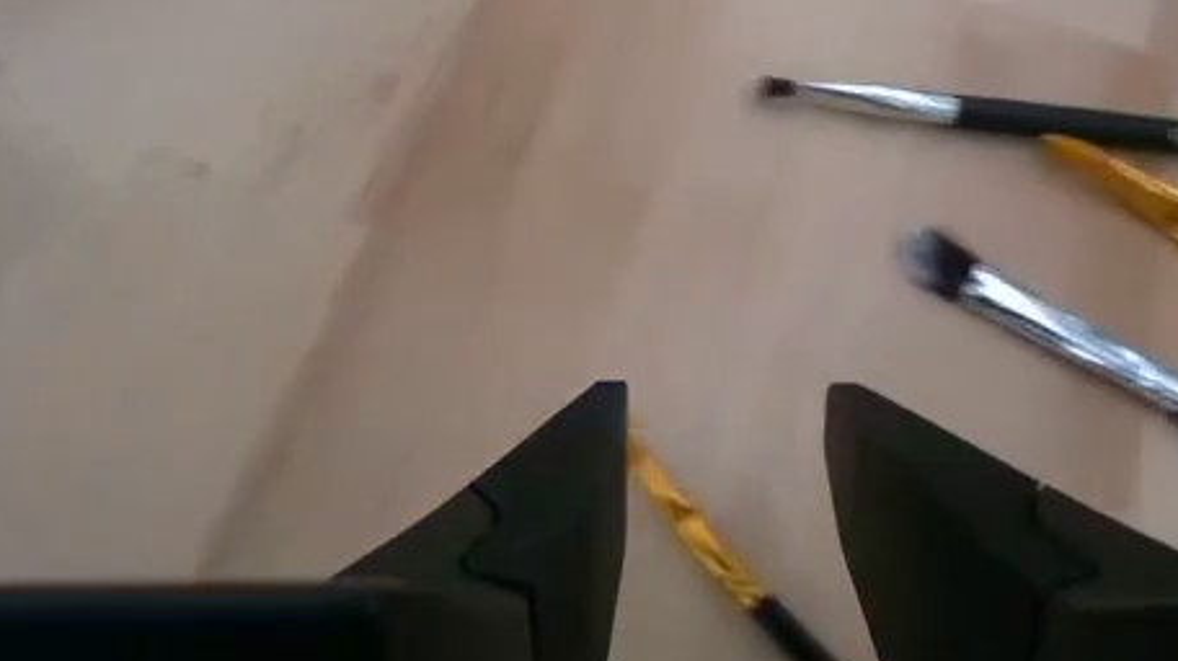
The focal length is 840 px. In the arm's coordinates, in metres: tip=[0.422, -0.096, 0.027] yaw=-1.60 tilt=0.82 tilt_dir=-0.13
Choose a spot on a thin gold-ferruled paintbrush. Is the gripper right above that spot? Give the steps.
Thin gold-ferruled paintbrush: pixel (703, 538)
Spot straight below the gripper: (699, 479)
Offset right in the image ~ 0.000 m
Offset up in the image ~ -0.010 m
Image right, in the arm's axes = (cos(yaw), sin(yaw)) = (cos(-1.60), sin(-1.60)) = (-0.029, -1.000)
Image up, in the arm's axes = (-sin(yaw), cos(yaw)) = (1.000, -0.029)
Move = offset right * image right + offset up * image up = 0.000 * (-0.029, -1.000) + (-0.010) * (1.000, -0.029) = (-0.010, 0.000) m
Goal = tip + move = (0.422, -0.096) + (-0.010, 0.000) = (0.412, -0.096) m
Distance to move = sqrt((-0.010)**2 + 0.000**2) = 0.010 m
Lined up (within 0.02 m)? 0.010 < 0.02, so yes
